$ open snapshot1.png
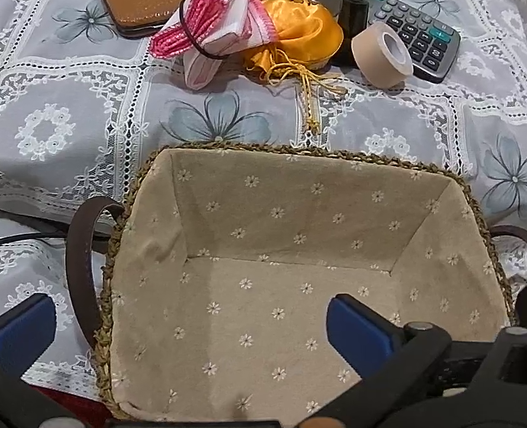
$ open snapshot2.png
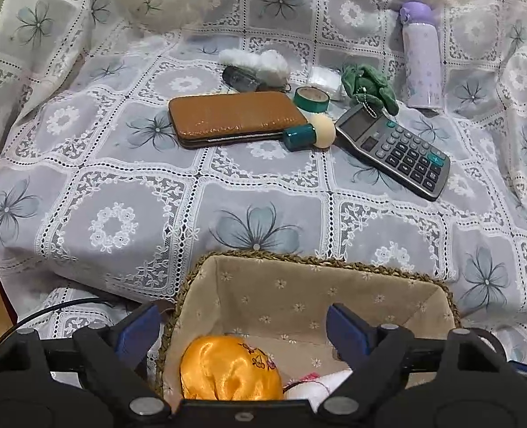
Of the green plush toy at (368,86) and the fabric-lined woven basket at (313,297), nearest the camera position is the fabric-lined woven basket.
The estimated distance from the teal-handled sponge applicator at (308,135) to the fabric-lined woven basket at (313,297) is 16.7 cm.
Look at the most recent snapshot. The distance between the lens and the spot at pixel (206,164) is 30.1 cm.
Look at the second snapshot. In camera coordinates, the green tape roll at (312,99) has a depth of 40.6 cm.
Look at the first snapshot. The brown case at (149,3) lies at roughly 33.2 cm from the camera.
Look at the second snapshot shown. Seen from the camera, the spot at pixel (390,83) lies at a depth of 50.7 cm.
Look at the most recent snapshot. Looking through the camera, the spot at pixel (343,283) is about 25.7 cm away.
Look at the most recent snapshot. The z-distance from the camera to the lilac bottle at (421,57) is 44.0 cm.
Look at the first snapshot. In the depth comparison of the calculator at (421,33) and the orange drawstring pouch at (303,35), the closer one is the orange drawstring pouch.
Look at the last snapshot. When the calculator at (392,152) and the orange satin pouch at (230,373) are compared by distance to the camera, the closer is the orange satin pouch.
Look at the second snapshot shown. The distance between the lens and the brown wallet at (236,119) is 33.7 cm.
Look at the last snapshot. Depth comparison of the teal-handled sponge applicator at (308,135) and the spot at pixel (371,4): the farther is the spot at pixel (371,4).
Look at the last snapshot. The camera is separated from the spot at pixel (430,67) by 44.2 cm.
